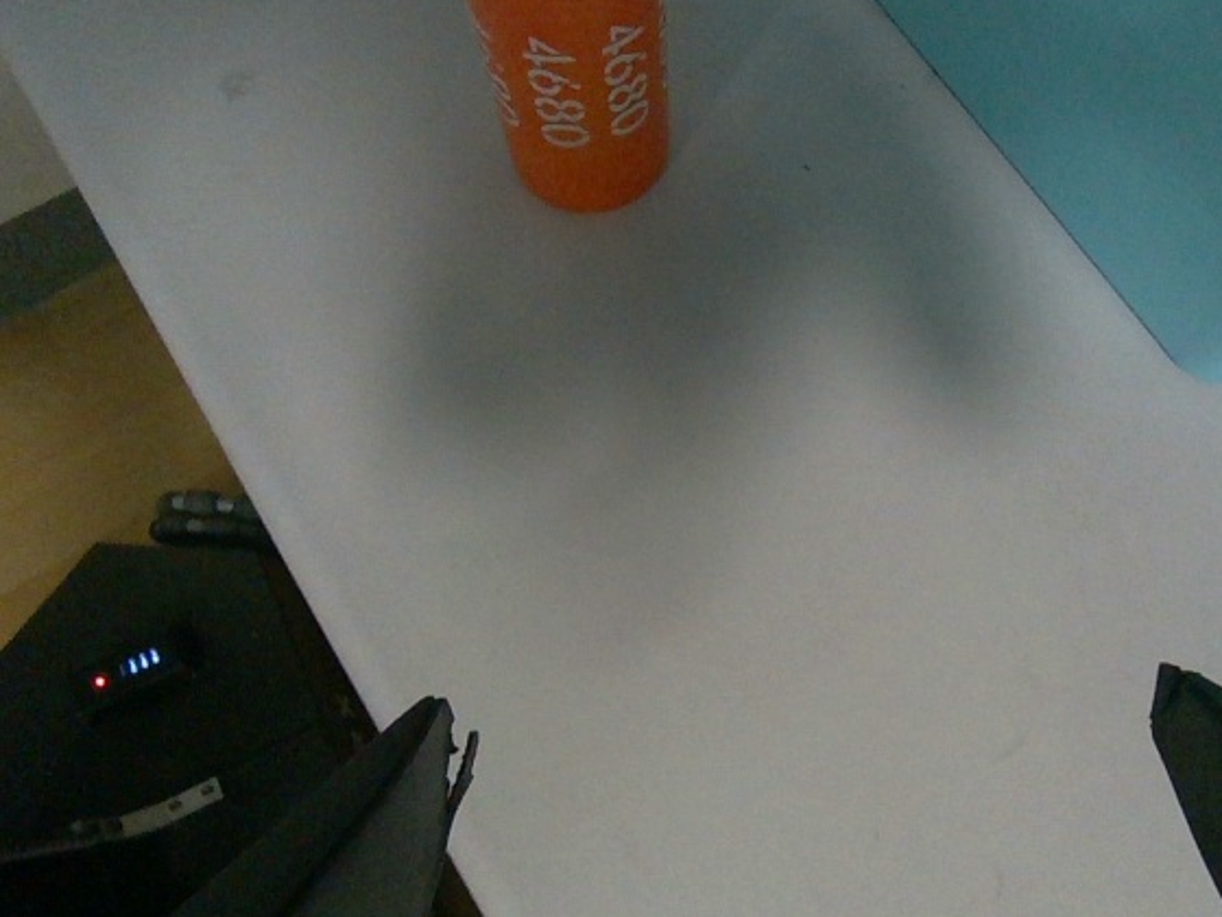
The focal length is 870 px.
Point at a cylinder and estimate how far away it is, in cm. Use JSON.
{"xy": [570, 75], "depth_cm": 19.2}
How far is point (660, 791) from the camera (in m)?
0.214
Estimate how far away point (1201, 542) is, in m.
0.234
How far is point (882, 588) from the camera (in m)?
0.229
